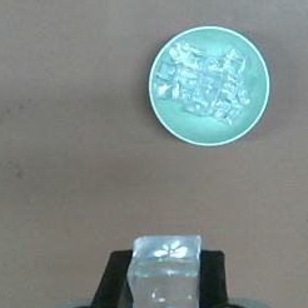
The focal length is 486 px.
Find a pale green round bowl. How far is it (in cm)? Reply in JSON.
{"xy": [208, 83], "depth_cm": 57.4}
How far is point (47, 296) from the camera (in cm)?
63.5
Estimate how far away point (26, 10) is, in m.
0.579
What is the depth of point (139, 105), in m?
0.598
